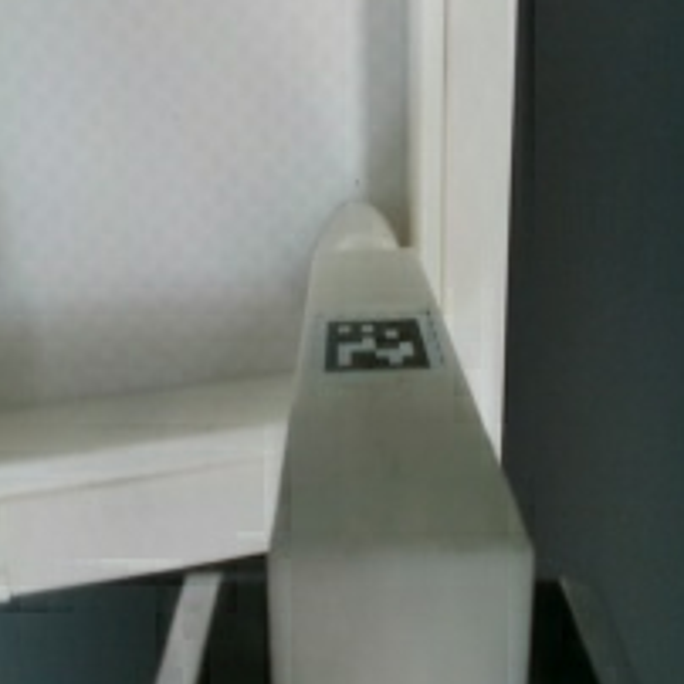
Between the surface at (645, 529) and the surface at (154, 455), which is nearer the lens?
The surface at (154, 455)
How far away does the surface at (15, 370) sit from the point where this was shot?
19.6 cm
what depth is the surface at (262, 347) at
20.1 cm
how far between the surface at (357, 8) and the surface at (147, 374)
10.6 cm
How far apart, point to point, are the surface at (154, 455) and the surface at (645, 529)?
20.3 cm
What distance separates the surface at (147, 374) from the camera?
20.0 cm
